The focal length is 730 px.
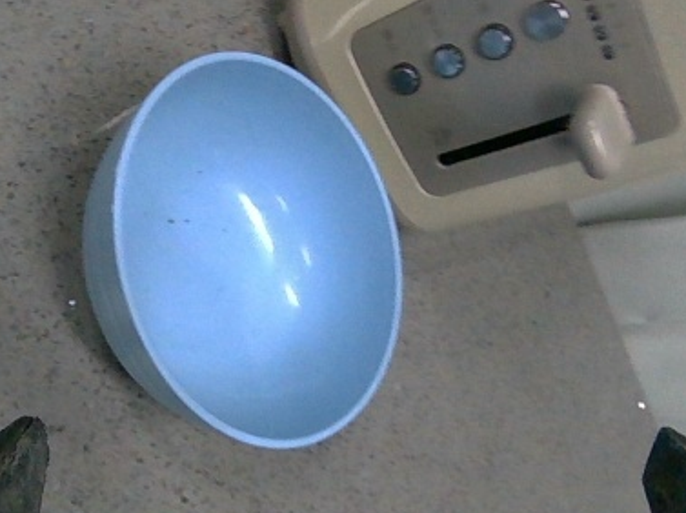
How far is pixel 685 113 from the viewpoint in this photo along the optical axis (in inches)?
10.82

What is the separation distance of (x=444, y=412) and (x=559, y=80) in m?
0.198

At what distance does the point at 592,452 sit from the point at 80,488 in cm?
43.0

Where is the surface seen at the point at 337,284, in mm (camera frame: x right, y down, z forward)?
(-3, 12, 301)

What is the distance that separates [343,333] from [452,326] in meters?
0.152

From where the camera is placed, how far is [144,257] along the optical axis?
26.3cm

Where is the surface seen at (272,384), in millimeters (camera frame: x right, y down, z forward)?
(-27, 49, 273)

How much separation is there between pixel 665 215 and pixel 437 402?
26.9 centimetres

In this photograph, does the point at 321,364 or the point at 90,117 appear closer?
the point at 90,117

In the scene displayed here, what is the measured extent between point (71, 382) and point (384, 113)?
176mm

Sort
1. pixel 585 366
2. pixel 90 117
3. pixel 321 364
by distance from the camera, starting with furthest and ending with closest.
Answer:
1. pixel 585 366
2. pixel 321 364
3. pixel 90 117

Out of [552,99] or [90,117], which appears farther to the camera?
[552,99]

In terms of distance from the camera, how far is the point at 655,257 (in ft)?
1.890

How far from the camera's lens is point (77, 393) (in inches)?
9.25

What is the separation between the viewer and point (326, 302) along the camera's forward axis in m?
0.300

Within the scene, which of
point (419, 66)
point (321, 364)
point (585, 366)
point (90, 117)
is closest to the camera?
point (90, 117)

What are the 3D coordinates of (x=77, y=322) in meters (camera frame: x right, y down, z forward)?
(-0.091, 0.022, 0.240)

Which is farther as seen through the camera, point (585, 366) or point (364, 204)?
point (585, 366)

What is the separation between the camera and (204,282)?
284 millimetres

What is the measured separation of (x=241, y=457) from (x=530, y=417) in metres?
0.260

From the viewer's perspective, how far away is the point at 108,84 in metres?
0.269

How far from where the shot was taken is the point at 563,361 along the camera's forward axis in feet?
1.769

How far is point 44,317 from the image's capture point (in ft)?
0.756
